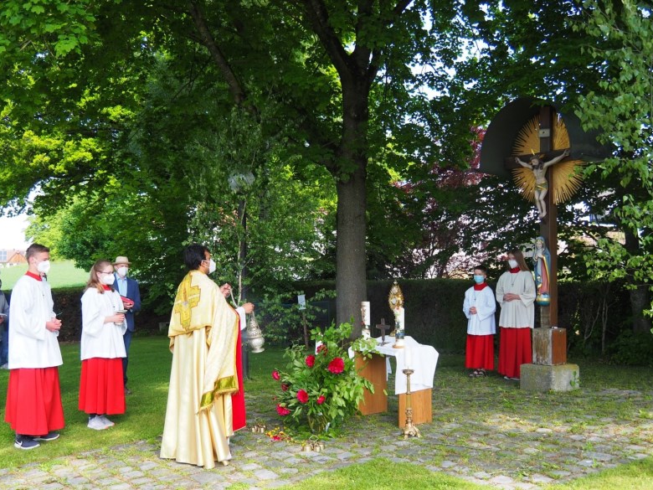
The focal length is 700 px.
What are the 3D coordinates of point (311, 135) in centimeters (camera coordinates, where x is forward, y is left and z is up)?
(1233, 26, 193)

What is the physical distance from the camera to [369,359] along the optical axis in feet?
28.2

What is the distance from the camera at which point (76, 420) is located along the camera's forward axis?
8.58 metres

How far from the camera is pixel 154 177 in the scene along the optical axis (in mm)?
14787

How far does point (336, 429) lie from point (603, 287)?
852cm

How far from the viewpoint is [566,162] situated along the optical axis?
10.6 m

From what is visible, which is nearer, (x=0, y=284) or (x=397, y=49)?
(x=0, y=284)

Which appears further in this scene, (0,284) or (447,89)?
(447,89)

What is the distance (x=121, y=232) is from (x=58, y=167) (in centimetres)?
330

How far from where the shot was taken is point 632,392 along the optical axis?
9743mm

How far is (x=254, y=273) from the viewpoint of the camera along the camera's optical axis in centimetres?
1106

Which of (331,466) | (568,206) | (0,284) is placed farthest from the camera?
(568,206)

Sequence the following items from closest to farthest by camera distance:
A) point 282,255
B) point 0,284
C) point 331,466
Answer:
point 331,466 < point 0,284 < point 282,255

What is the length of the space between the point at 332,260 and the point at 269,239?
784 cm

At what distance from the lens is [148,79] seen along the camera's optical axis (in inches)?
650

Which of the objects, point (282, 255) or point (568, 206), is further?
point (568, 206)

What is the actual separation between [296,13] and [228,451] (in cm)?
884

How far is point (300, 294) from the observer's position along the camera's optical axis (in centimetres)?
1230

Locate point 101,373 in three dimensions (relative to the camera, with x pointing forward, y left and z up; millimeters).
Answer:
(8151, 2599, -1482)

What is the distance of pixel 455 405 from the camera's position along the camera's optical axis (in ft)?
29.6

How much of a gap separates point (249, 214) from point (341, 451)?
5151 mm

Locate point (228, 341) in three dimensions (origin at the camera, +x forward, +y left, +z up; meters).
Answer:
(6.68, 0.93, -0.92)

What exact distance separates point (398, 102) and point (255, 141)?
3.94 meters
